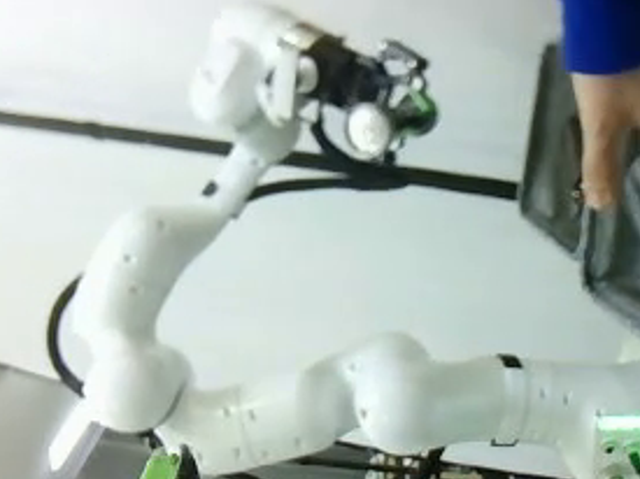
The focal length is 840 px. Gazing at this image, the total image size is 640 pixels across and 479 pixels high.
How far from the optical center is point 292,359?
1.759 meters

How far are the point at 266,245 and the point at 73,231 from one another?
422 mm

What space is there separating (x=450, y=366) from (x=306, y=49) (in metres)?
0.428

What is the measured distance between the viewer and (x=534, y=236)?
149.8 cm

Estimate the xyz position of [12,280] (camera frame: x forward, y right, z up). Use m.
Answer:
(1.859, -0.707, -0.094)

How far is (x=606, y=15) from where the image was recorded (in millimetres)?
443

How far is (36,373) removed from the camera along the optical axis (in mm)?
2127

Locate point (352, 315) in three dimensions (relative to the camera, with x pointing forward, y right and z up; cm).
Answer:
(167.1, 6.3, -15.0)

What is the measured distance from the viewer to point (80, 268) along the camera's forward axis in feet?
5.845

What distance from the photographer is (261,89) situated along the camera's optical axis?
1.019 metres

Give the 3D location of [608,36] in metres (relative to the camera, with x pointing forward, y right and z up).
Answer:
(0.449, 0.162, 0.115)

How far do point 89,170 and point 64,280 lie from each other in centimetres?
35.1

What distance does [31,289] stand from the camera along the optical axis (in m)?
1.873

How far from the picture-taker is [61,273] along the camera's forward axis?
5.936ft

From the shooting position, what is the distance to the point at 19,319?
196.6 centimetres
